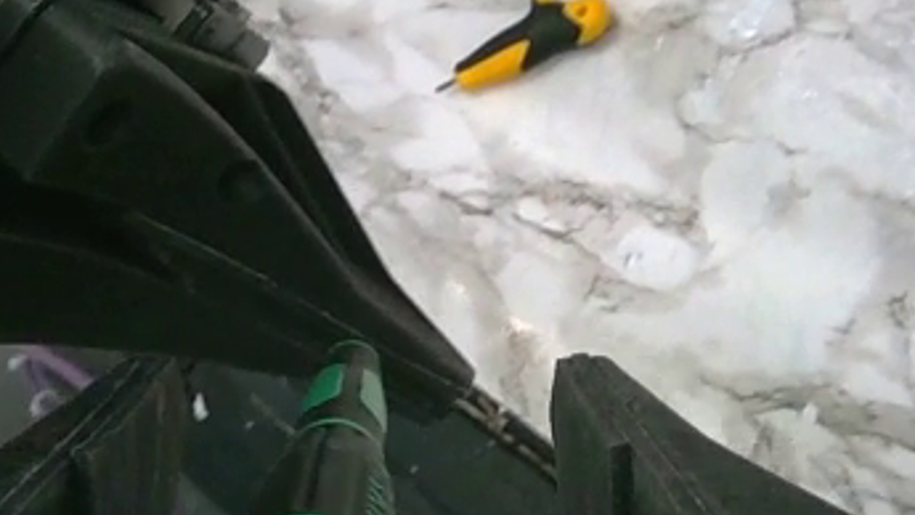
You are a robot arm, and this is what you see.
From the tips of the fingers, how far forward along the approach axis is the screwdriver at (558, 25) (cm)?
28.5
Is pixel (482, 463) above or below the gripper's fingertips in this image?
below
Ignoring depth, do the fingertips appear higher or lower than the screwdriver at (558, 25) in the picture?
lower
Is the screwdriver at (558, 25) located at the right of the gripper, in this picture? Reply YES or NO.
YES
